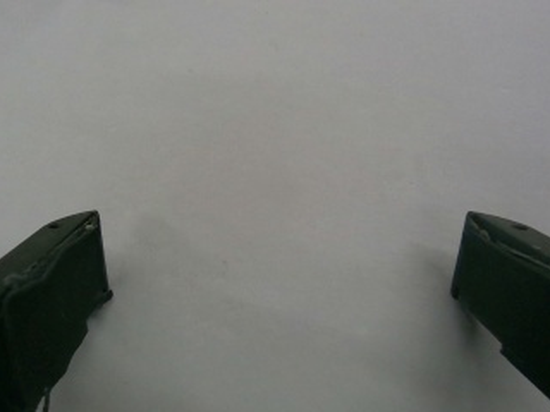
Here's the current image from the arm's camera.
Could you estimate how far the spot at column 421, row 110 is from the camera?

13.5 centimetres

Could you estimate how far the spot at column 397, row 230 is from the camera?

11.5 centimetres

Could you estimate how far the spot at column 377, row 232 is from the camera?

11.4 centimetres

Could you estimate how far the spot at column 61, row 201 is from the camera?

10.9 centimetres

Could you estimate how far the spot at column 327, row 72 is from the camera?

14.0 centimetres

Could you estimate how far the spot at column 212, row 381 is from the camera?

9.3 centimetres

